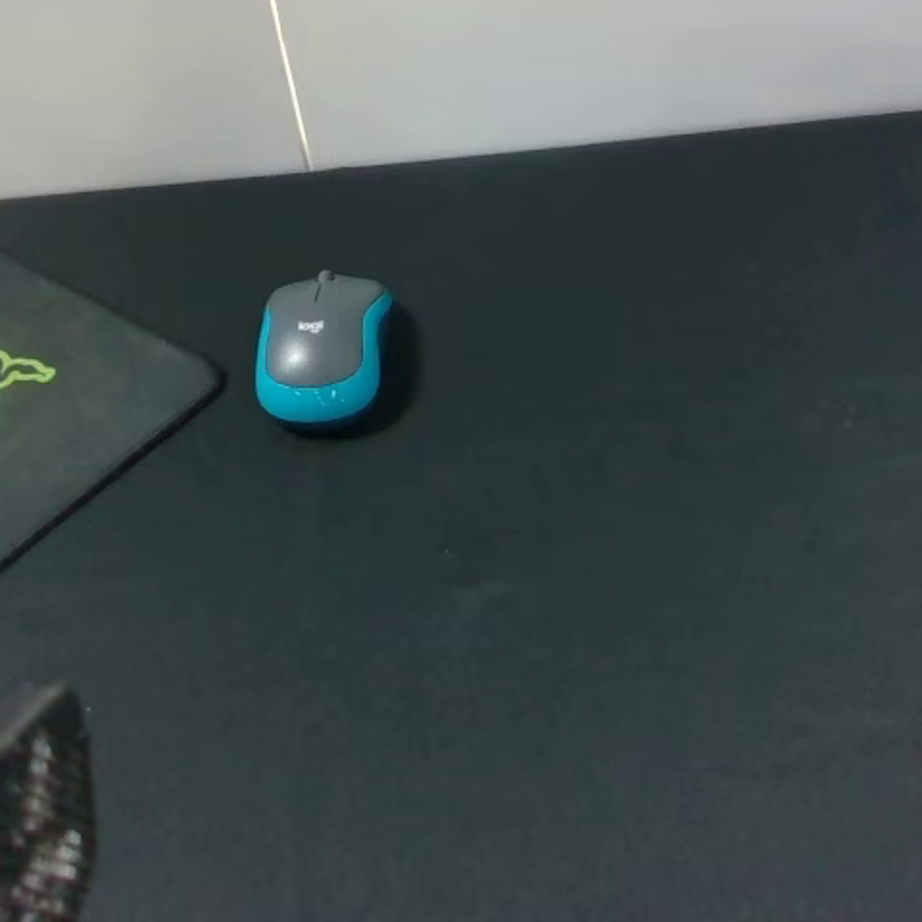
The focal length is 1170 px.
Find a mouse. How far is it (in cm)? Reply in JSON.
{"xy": [323, 325], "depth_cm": 50.1}
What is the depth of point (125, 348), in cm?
55.5
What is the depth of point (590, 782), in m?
0.39
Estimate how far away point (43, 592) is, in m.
0.46
